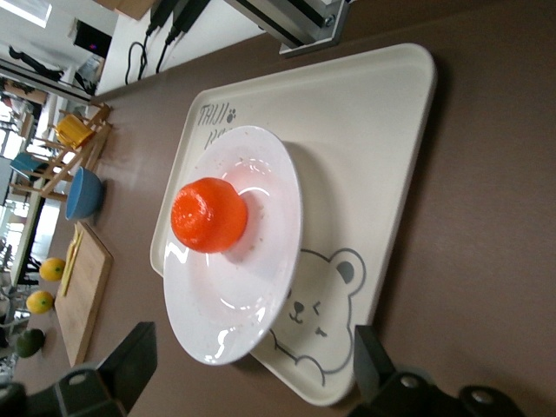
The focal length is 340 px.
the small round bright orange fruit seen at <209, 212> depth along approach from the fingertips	14.4cm
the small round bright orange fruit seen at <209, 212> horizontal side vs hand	left
